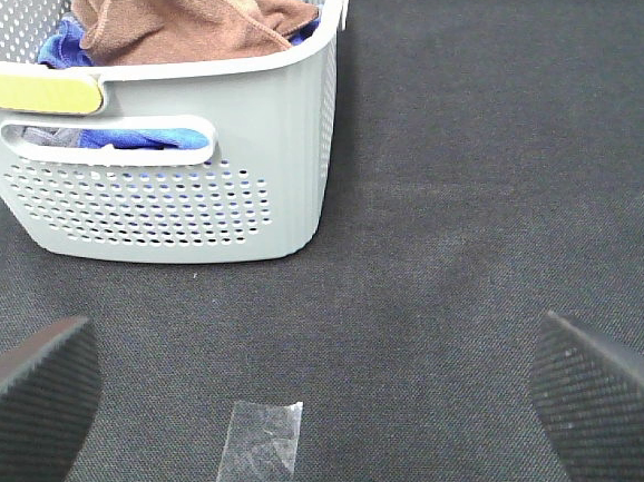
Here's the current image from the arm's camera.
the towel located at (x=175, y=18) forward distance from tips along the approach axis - 387 millimeters
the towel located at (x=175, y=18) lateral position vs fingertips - Left 112 millimeters
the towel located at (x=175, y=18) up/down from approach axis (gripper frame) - Up 59 millimeters
